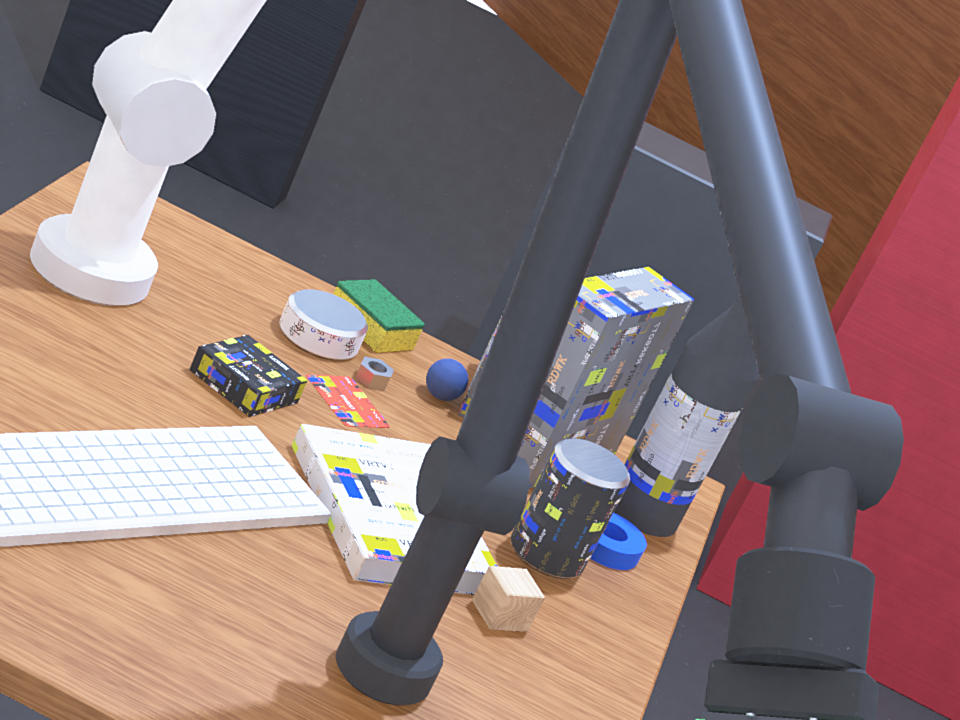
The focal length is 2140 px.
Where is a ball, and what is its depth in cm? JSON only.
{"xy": [447, 379], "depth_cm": 212.6}
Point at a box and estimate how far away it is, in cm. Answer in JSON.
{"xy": [248, 375], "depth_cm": 197.4}
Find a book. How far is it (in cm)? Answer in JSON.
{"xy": [372, 500], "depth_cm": 187.6}
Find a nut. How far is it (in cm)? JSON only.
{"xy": [374, 373], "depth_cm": 210.5}
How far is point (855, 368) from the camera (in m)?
3.72
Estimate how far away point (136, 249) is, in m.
2.06
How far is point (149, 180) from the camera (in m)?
2.01
